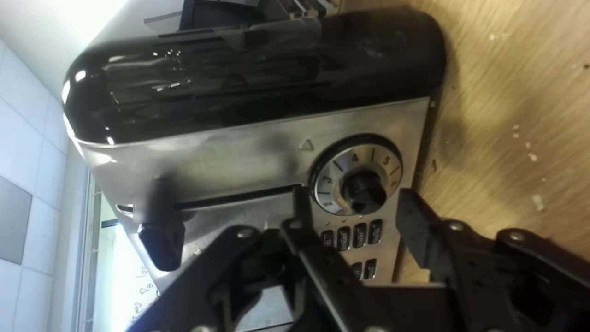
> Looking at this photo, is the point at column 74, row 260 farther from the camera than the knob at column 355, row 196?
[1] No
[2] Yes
[2] Yes
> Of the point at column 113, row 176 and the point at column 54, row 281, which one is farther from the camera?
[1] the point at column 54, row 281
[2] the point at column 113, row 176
[1] the point at column 54, row 281
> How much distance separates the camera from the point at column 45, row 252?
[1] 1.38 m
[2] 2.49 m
[2] 2.49 m
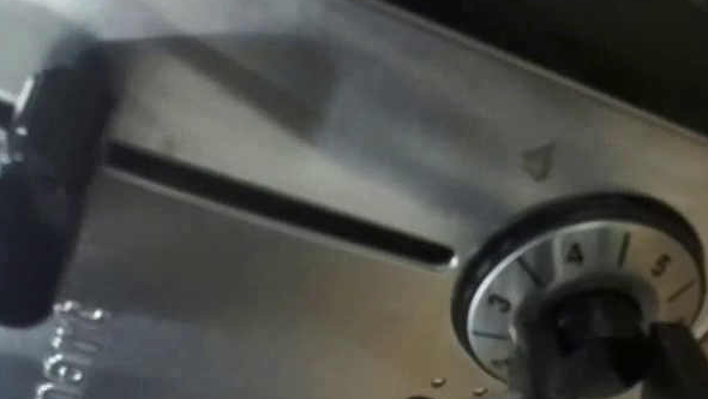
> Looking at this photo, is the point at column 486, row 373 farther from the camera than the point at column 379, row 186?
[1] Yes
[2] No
[1] Yes
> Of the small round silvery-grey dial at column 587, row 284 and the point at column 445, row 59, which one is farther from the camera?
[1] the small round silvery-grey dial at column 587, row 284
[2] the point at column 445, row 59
[1] the small round silvery-grey dial at column 587, row 284
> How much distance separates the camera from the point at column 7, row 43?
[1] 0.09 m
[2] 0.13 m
[2] 0.13 m
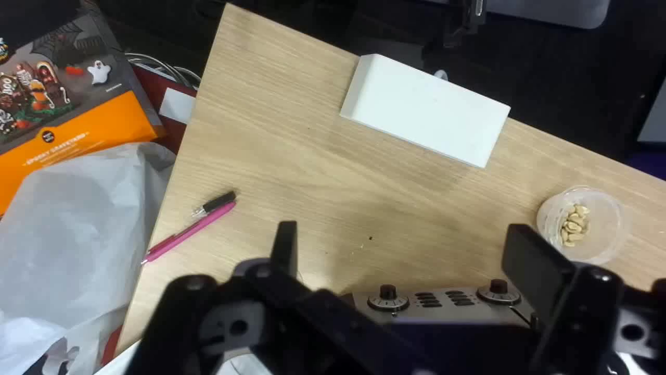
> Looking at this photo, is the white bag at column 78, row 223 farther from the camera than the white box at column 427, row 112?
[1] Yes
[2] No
[1] Yes
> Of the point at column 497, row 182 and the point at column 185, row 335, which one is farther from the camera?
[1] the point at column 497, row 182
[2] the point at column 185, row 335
[1] the point at column 497, row 182
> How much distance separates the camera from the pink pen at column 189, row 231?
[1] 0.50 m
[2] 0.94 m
[1] 0.50 m
